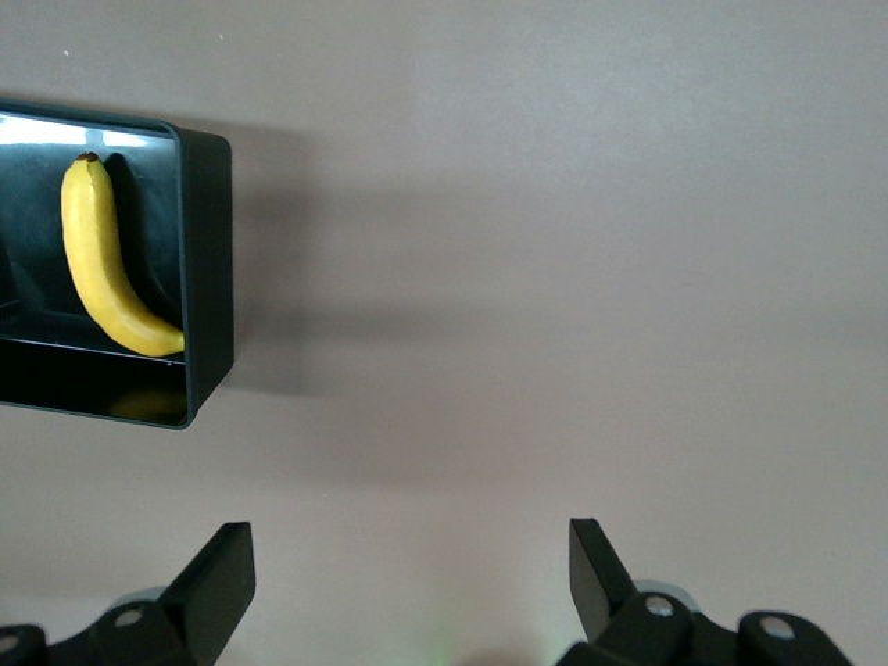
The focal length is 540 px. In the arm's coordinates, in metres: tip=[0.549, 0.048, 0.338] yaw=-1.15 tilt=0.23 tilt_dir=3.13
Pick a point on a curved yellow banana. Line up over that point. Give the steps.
Curved yellow banana: pixel (113, 304)
Spot straight below the gripper: (467, 279)
Gap right in the image ≈ -0.314 m
Gap up in the image ≈ -0.013 m
Image right, in the arm's axes = (cos(yaw), sin(yaw)) = (cos(-1.15), sin(-1.15)) = (0.408, -0.913)
Image up, in the arm's axes = (-sin(yaw), cos(yaw)) = (0.913, 0.408)
Move = gap right × image right + gap up × image up = -0.314 × (0.408, -0.913) + (-0.013) × (0.913, 0.408) = (-0.140, 0.281) m
New position = tip + move = (0.549, 0.048) + (-0.140, 0.281) = (0.409, 0.329) m
Length of the move = √((-0.140)² + 0.281²) = 0.314 m
Lined up before the move (within 0.02 m)? 0.314 ≥ 0.02, so no
